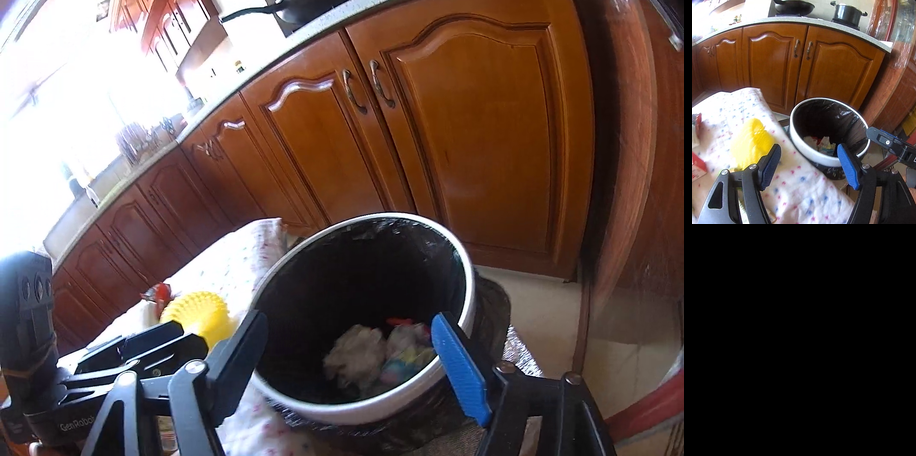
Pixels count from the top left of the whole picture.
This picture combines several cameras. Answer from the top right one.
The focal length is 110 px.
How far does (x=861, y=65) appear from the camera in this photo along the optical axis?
0.498m

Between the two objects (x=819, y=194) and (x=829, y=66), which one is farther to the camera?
(x=829, y=66)

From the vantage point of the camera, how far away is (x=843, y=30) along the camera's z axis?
397 millimetres

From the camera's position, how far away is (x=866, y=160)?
0.702 m

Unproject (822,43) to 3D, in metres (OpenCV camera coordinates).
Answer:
(0.092, -0.365, 0.488)

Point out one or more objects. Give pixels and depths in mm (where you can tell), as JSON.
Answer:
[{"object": "trash bin", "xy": [807, 151], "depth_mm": 188}, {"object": "pot", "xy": [847, 12]}, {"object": "dotted cloth", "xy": [800, 186], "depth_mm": 152}, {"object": "yellow spiky ball", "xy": [754, 137], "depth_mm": 161}, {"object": "red wrapper", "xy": [698, 122]}, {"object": "wooden cabinets", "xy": [776, 68], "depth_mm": 648}]

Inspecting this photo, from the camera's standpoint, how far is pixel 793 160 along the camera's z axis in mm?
188

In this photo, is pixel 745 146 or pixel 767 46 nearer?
pixel 745 146

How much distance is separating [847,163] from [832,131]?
267 millimetres

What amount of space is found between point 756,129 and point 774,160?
99 mm

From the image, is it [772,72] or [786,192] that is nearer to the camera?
[786,192]

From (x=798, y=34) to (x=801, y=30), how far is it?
0.029 m

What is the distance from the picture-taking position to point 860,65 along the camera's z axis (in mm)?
502

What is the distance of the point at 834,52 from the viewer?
502mm

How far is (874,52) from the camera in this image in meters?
0.423

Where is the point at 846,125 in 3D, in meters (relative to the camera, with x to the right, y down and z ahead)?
(0.127, 0.040, 0.308)

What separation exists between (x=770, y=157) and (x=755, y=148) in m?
0.076

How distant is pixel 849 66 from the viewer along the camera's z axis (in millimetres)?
527
